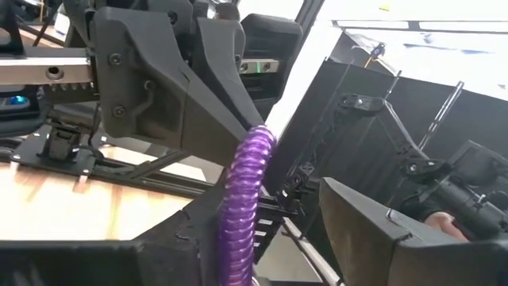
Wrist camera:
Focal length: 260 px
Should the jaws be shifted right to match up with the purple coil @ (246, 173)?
nope
